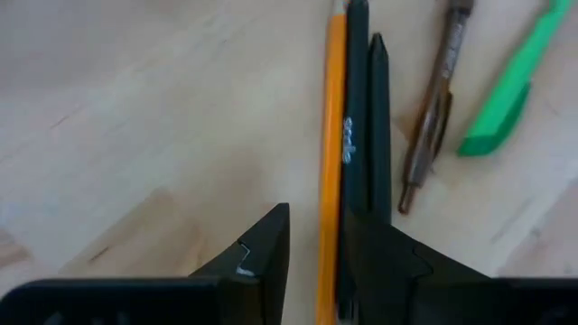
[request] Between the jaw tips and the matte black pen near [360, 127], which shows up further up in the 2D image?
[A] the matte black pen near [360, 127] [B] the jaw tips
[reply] A
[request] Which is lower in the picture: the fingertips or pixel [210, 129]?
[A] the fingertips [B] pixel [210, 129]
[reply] A
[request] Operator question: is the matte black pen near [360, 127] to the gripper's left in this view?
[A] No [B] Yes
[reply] A
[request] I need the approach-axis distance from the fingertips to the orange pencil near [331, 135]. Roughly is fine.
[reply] 0.02 meters
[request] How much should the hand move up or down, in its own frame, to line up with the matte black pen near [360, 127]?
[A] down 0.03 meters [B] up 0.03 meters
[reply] B
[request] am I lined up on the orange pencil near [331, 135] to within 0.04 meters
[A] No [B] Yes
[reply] B
